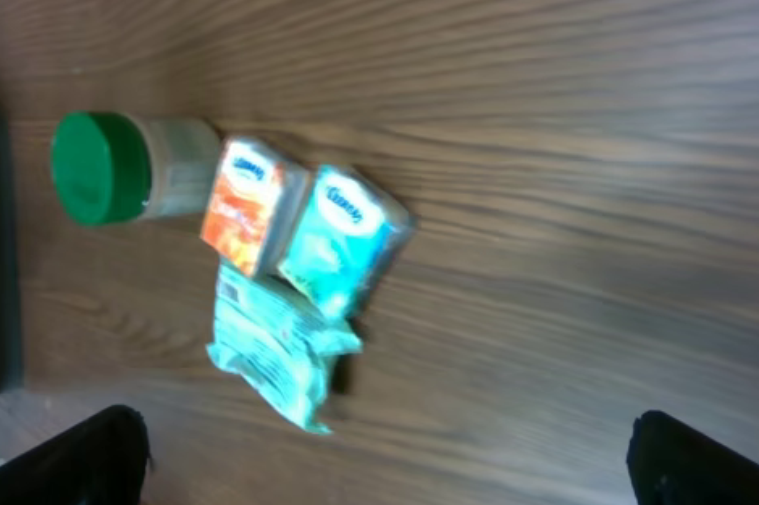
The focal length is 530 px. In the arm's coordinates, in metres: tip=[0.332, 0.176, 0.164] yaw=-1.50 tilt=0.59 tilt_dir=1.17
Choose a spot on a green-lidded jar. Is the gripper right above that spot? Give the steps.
Green-lidded jar: at (131, 163)
Where the gripper would land: (585, 264)
Gap right in the image ≈ -0.234 m
Gap up in the image ≈ 0.045 m
Image right, in the arm's axes = (cos(yaw), sin(yaw)) = (cos(-1.50), sin(-1.50)) = (0.071, -0.997)
Image up, in the arm's axes = (-sin(yaw), cos(yaw)) = (0.997, 0.071)
Move = gap right · image right + gap up · image up = -0.234 · (0.071, -0.997) + 0.045 · (0.997, 0.071) = (0.028, 0.236) m
New position = tip + move = (0.332, 0.176) + (0.028, 0.236) = (0.360, 0.412) m
Length of the move = √(0.028² + 0.236²) = 0.238 m
Lined up (within 0.02 m)? 0.238 ≥ 0.02, so no
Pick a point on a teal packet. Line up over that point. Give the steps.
Teal packet: at (278, 344)
Where the gripper would land: (585, 264)
Gap right in the image ≈ -0.166 m
Gap up in the image ≈ -0.062 m
Image right, in the arm's axes = (cos(yaw), sin(yaw)) = (cos(-1.50), sin(-1.50)) = (0.071, -0.997)
Image up, in the arm's axes = (-sin(yaw), cos(yaw)) = (0.997, 0.071)
Move = gap right · image right + gap up · image up = -0.166 · (0.071, -0.997) + (-0.062) · (0.997, 0.071) = (-0.074, 0.161) m
New position = tip + move = (0.332, 0.176) + (-0.074, 0.161) = (0.258, 0.337) m
Length of the move = √((-0.074)² + 0.161²) = 0.177 m
Lined up already (within 0.02 m)? 0.177 ≥ 0.02, so no
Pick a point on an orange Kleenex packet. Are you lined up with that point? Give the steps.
Orange Kleenex packet: at (260, 181)
Where the gripper would land: (585, 264)
Gap right in the image ≈ -0.178 m
Gap up in the image ≈ 0.034 m
Image right, in the arm's axes = (cos(yaw), sin(yaw)) = (cos(-1.50), sin(-1.50)) = (0.071, -0.997)
Image up, in the arm's axes = (-sin(yaw), cos(yaw)) = (0.997, 0.071)
Move = gap right · image right + gap up · image up = -0.178 · (0.071, -0.997) + 0.034 · (0.997, 0.071) = (0.021, 0.180) m
New position = tip + move = (0.332, 0.176) + (0.021, 0.180) = (0.353, 0.356) m
Length of the move = √(0.021² + 0.180²) = 0.181 m
Lined up (within 0.02 m)? 0.181 ≥ 0.02, so no
